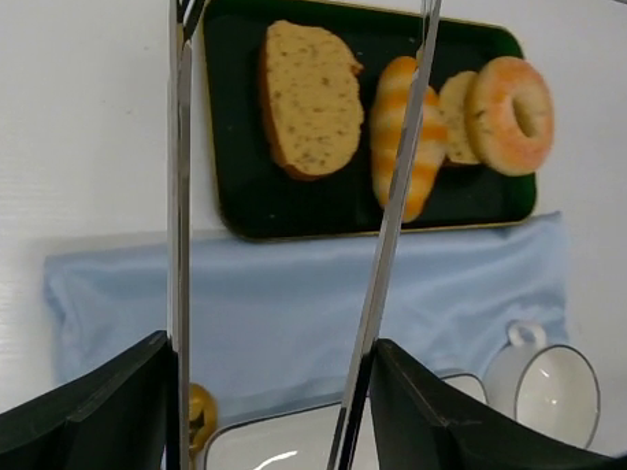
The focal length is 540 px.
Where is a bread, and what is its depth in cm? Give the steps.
Pixel: (308, 69)
Opposite edges: (309, 28), (313, 179)
Size in pixels = sqrt((313 - 309)^2 + (179 - 28)^2) = 151 px
Physical size: about 11.0 cm
Depth = focal length * physical size / size in pixels = 540 * 11.0 / 151 = 39.3 cm
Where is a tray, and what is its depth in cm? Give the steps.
Pixel: (262, 204)
Opposite edges: (282, 239), (315, 0)
Size in pixels = sqrt((315 - 282)^2 + (239 - 0)^2) = 241 px
Physical size: about 18.7 cm
Depth = focal length * physical size / size in pixels = 540 * 18.7 / 241 = 41.9 cm
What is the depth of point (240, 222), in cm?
39.4
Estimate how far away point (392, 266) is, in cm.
43.1
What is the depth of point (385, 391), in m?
0.12
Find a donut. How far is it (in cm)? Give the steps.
Pixel: (508, 106)
Opposite edges: (509, 58), (509, 174)
Size in pixels = 174 - 58 = 116 px
Physical size: about 9.6 cm
Depth = focal length * physical size / size in pixels = 540 * 9.6 / 116 = 44.7 cm
